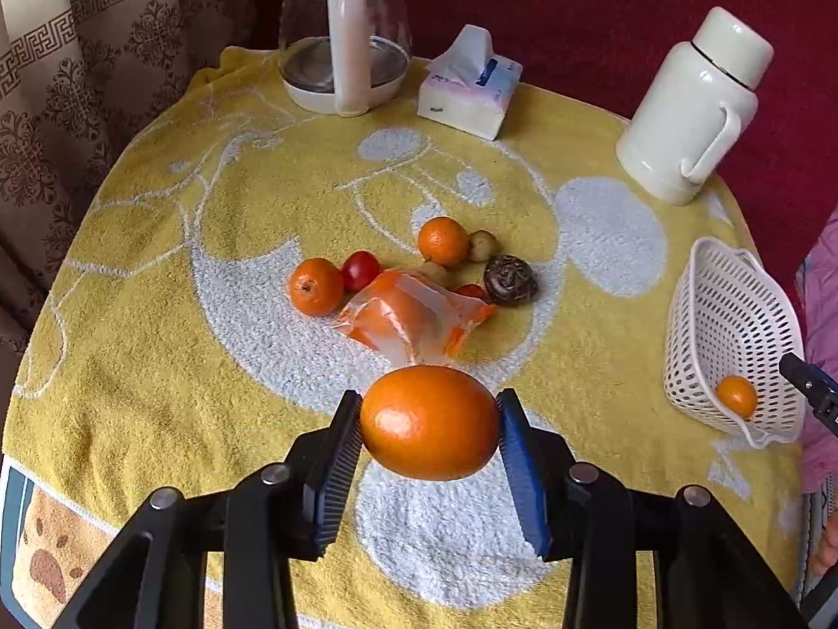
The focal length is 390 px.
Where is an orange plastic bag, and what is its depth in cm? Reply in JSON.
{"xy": [411, 317], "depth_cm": 22.7}
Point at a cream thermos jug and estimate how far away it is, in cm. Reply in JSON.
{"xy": [689, 111], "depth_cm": 30.6}
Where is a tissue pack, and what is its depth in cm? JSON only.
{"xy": [471, 86], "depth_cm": 36.1}
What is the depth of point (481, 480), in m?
0.23
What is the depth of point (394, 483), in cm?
22.2
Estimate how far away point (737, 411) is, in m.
0.24
